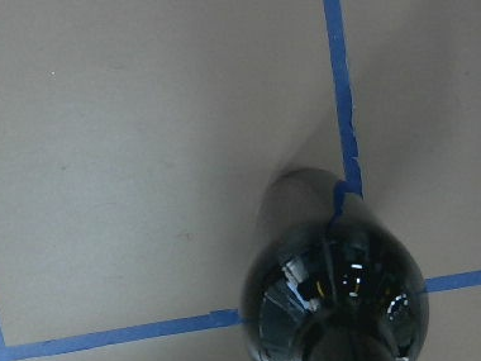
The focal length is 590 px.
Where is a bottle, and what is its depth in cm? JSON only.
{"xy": [334, 309], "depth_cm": 19.7}
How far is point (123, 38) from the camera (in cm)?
34.0
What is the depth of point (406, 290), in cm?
21.4
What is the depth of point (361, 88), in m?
0.35
